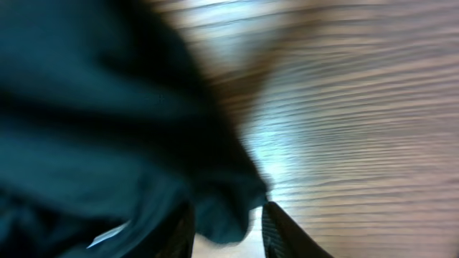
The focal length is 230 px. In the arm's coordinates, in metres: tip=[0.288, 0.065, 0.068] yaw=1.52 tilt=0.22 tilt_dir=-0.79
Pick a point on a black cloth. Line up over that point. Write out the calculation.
Black cloth: at (122, 150)
Going straight down, the gripper lands at: (244, 117)
Offset right in the image ≈ -0.083 m
Offset up in the image ≈ -0.022 m
Image right, in the arm's axes = (cos(yaw), sin(yaw)) = (cos(1.52), sin(1.52)) = (0.051, 0.999)
Image up, in the arm's axes = (-sin(yaw), cos(yaw)) = (-0.999, 0.051)
Move = offset right × image right + offset up × image up = -0.083 × (0.051, 0.999) + (-0.022) × (-0.999, 0.051) = (0.018, -0.084) m
Target = tip + move = (0.288, 0.065) + (0.018, -0.084) = (0.306, -0.019) m
Distance to move = √(0.018² + (-0.084)²) = 0.086 m
Lined up already (within 0.02 m)? 0.086 ≥ 0.02, so no
